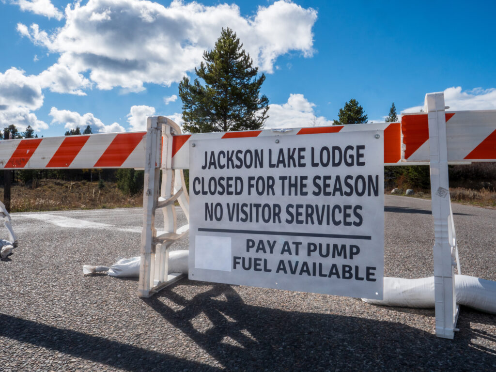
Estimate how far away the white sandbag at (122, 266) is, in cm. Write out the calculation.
Endpoints: (109, 268), (139, 268)
Actual span ≈ 32.0 cm
Span in the image = 139 - 109 = 30 px
Focal length ≈ 320 px
Distance from the camera = focal length × actual span / span in the image = 320 × 32.0 / 30 = 341.3 cm
